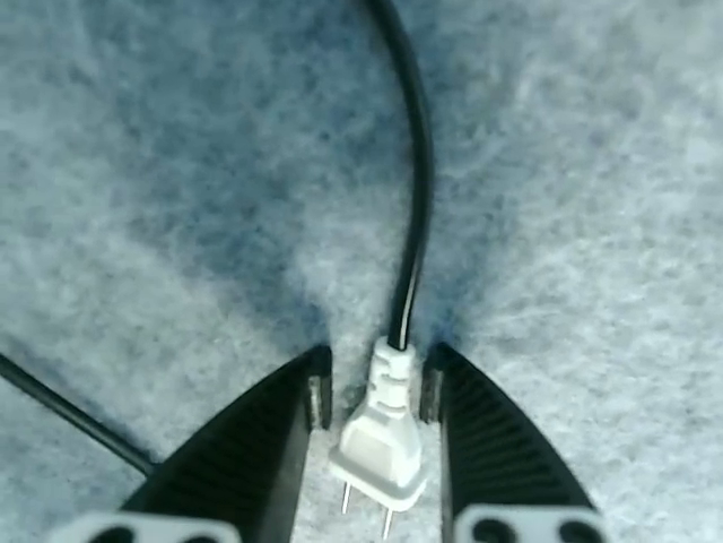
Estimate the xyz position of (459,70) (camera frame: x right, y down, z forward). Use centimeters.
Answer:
(1.4, -3.3, 8.4)

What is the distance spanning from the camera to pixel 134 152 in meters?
0.095

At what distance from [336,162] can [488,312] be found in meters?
0.046

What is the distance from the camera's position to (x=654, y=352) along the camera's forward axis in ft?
0.370

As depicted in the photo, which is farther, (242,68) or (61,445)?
(61,445)

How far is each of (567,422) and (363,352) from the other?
0.054m

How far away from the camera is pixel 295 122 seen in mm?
90

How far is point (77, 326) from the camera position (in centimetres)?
11.9

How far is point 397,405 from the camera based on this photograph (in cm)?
11.3

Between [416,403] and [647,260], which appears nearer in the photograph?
[647,260]

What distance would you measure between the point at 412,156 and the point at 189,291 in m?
0.057

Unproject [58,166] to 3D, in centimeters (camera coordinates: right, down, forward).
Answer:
(-6.1, -2.0, 9.8)

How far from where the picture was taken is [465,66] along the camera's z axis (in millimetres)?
84

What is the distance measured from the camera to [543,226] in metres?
0.098

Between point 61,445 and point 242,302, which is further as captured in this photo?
point 61,445

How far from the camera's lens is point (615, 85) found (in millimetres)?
84

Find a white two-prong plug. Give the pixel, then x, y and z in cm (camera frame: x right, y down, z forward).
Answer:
(382, 442), at (0.2, 3.9, 11.5)

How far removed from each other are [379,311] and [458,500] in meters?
0.042
